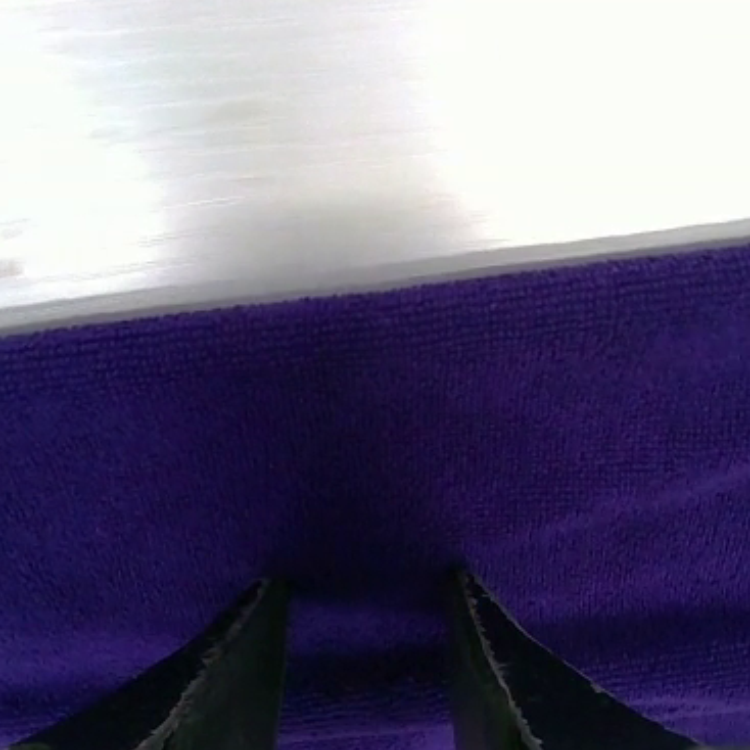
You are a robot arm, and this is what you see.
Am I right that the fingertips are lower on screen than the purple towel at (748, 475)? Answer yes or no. yes
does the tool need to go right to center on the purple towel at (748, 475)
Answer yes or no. yes
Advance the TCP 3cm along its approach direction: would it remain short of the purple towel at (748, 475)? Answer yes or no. no
